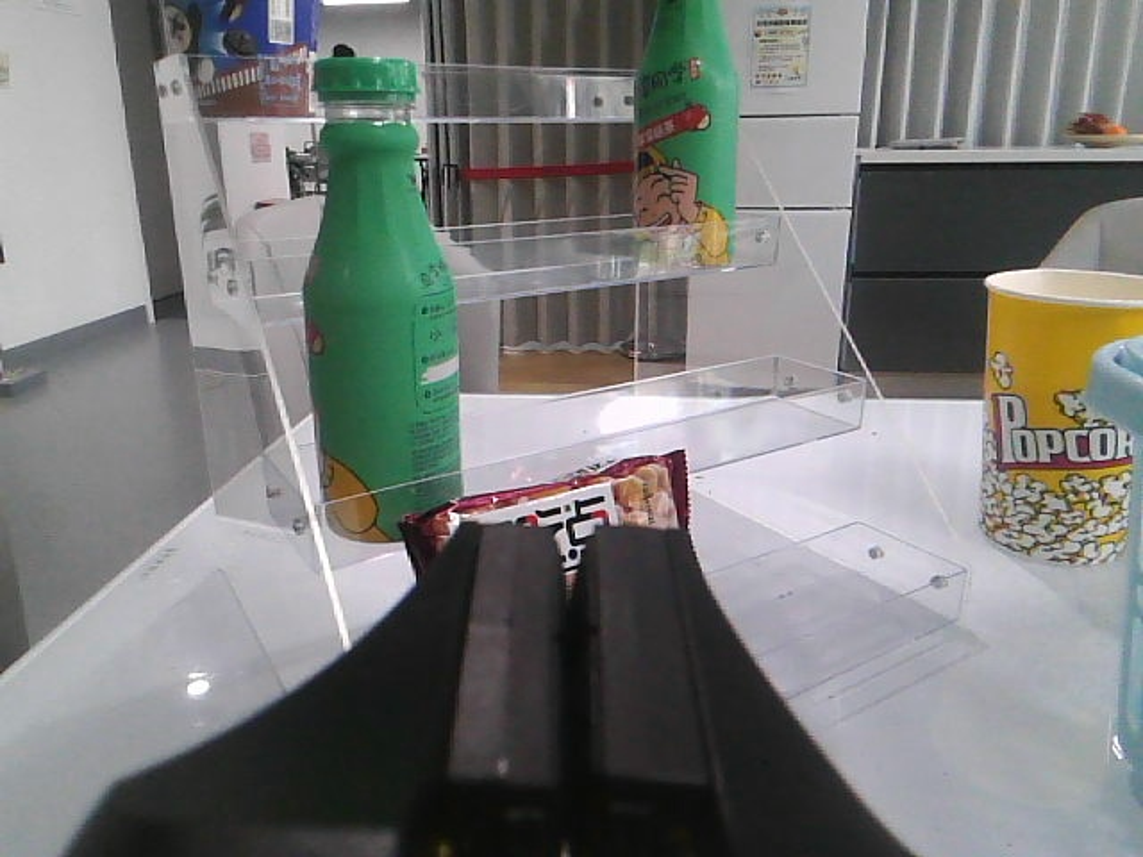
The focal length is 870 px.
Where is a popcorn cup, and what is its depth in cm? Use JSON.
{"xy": [1058, 463], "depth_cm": 55.3}
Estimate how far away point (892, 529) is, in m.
0.64
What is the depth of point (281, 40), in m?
0.47
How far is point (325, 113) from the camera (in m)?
0.36
